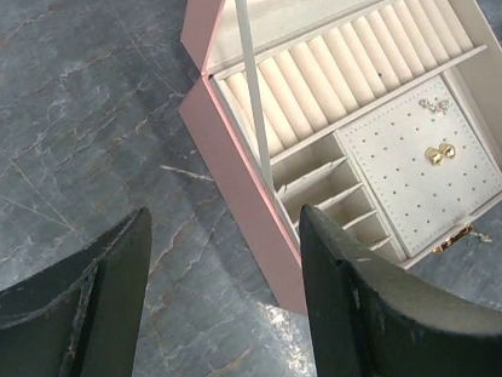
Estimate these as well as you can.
Does the TCP fall short of the small gold earring near <432, 154> after 12 in along its heading? (Y/N)
N
Does the TCP fall short of the box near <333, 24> after 5 in along its heading? (Y/N)
Y
Is the small gold earring near <432, 154> located on the left relative to the gripper in this image? (Y/N)
N
